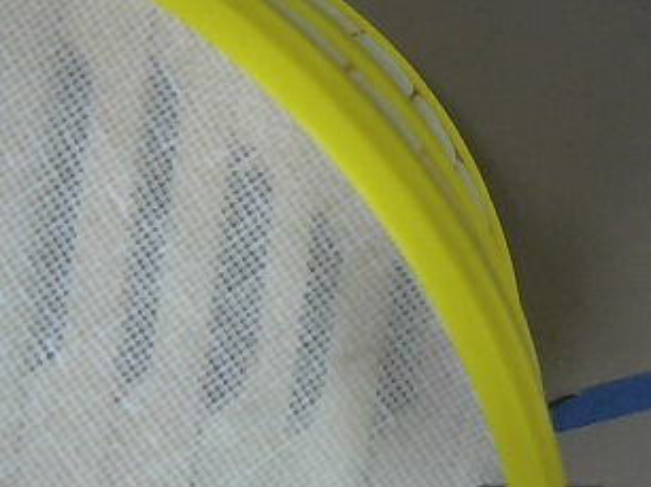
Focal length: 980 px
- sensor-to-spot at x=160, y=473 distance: 167 millimetres
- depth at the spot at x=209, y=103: 153 millimetres
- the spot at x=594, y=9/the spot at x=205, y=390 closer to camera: the spot at x=205, y=390
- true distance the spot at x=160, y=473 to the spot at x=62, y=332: 28 millimetres
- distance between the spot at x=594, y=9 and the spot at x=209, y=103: 118 millimetres
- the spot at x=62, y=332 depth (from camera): 168 millimetres
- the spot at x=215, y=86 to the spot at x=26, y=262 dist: 44 millimetres
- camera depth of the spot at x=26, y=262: 167 millimetres
